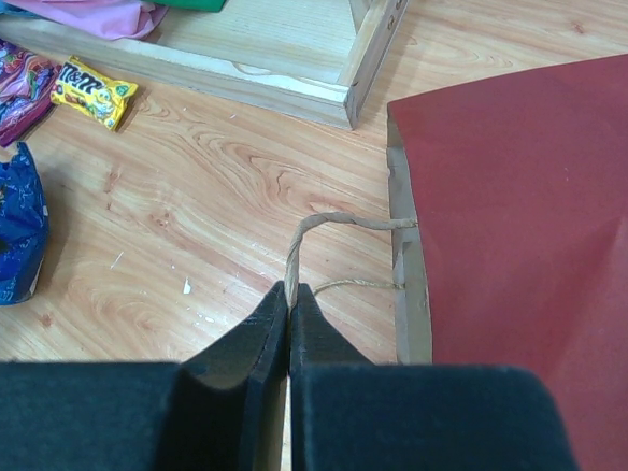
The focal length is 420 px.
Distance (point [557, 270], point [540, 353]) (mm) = 35
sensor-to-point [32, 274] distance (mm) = 438
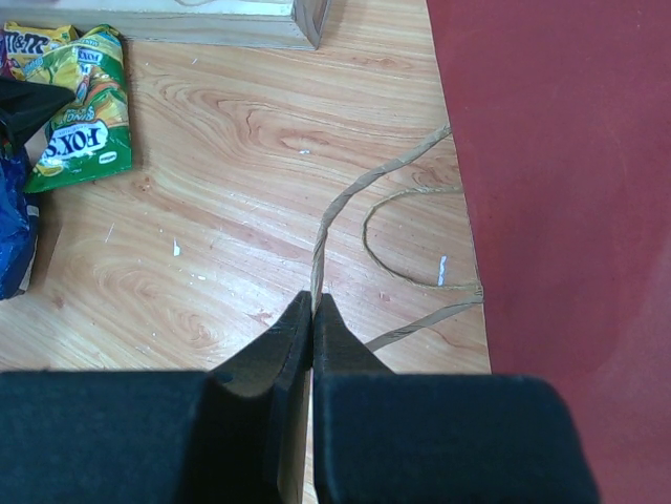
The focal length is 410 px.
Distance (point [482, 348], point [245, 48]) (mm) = 339
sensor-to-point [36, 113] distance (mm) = 404
